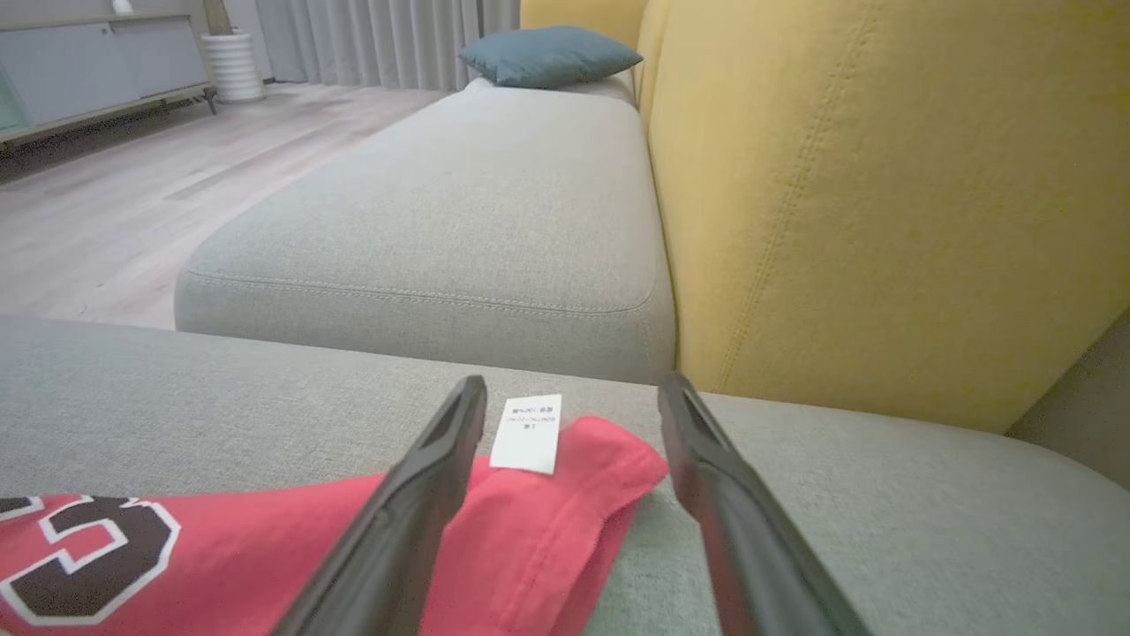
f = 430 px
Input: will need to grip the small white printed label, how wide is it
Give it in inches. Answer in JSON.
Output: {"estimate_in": 1.0}
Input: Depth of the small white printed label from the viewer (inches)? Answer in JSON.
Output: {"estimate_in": 6.9}
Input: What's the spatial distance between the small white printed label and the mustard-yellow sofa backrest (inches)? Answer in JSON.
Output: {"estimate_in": 10.7}
